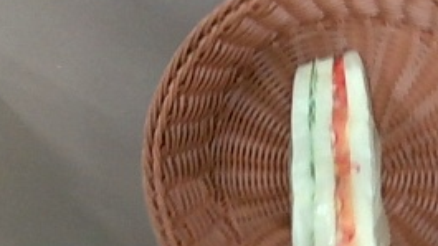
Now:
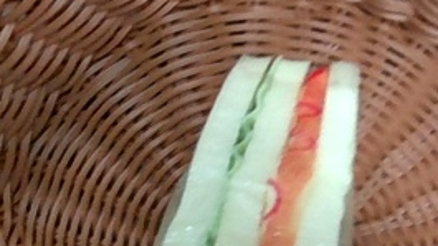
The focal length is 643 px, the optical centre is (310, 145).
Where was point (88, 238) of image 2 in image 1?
[256, 184]
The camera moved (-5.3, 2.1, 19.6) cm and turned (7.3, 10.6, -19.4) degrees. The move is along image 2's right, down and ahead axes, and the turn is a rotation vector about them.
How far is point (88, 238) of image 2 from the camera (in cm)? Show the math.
Same point in image 1: (256, 184)
Lens distortion: small
With the camera's turn undone = (256, 184) rotated by (-7.3, -10.6, 19.4) degrees = (109, 227)
Disparity in x = 109 - 88 = 21 px
Pixels from centre = 109 - 310 = -201 px
Depth = (focal length * move right - pixels from centre * move ahead) / disparity = (643 * (-5.3) - (-201) * 19.6) / 21 = (-3407.9 - (-3939.6)) / 21 = 531.7 / 21 = 25.3 cm
